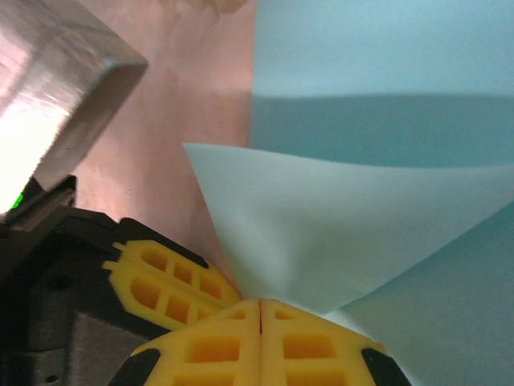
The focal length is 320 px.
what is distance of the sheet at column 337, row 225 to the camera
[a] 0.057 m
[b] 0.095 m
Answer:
[b]
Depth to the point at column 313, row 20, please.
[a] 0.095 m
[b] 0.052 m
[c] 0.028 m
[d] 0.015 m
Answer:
[a]
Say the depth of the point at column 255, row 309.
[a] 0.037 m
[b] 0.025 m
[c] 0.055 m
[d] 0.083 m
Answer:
[d]
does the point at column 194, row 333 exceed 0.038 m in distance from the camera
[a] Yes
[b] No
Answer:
[a]
